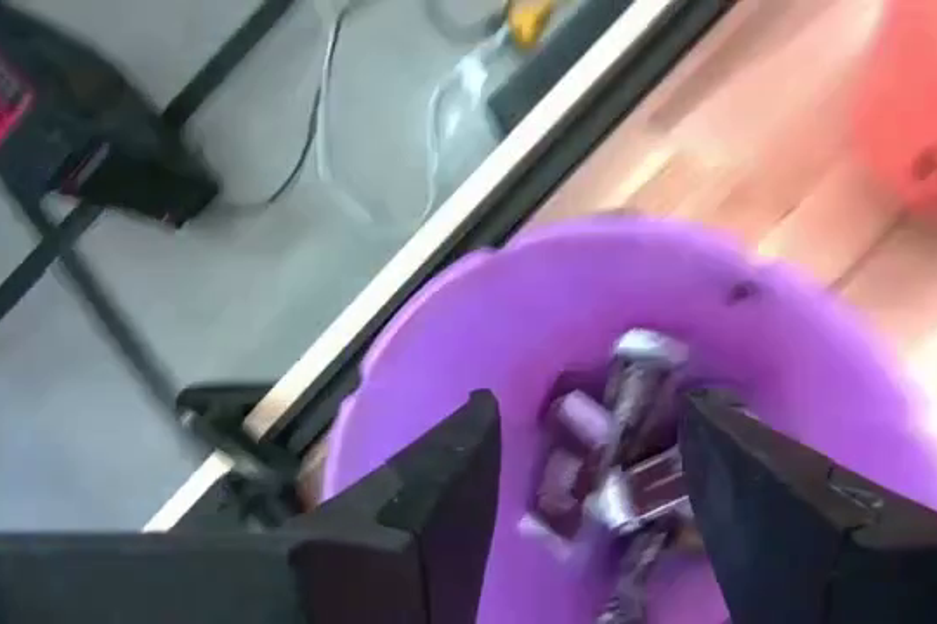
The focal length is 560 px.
- Looking at the image, does the purple bucket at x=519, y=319 sit to the right of the end effector?
= no
- Compute the distance along the gripper's forward axis from the finger tips to the purple bucket. (in centimeters)
= 10.4
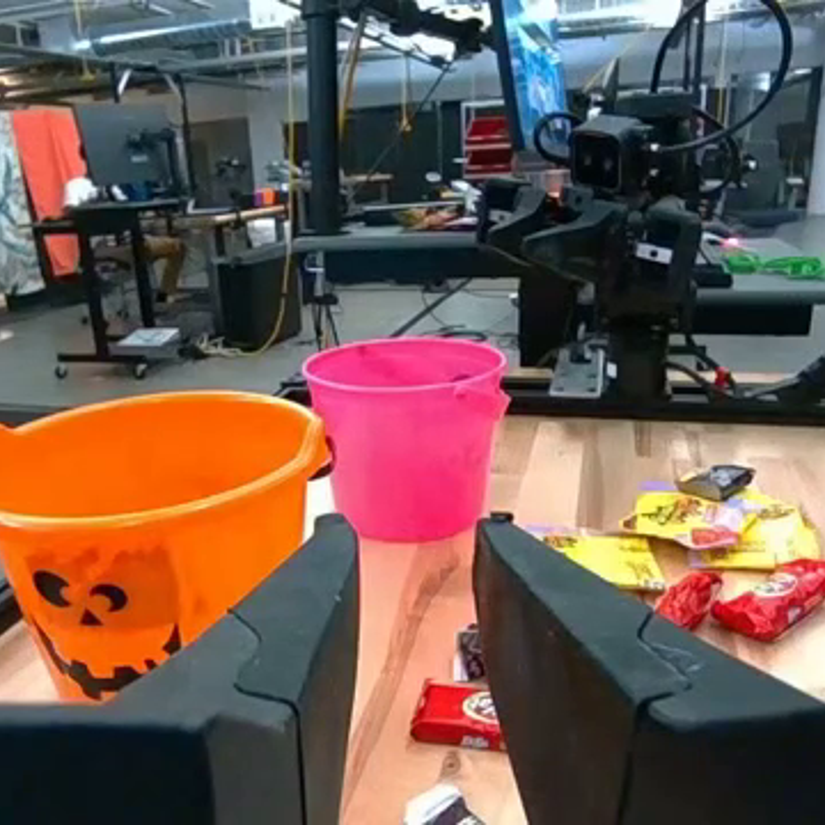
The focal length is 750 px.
- Looking at the image, does the red candy bar at x=768, y=608 sit to the right of the end effector?
= yes
- Compute the distance along the gripper's forward axis from the finger tips to the red candy bar at x=768, y=608. (in centimeters)
= 23.5
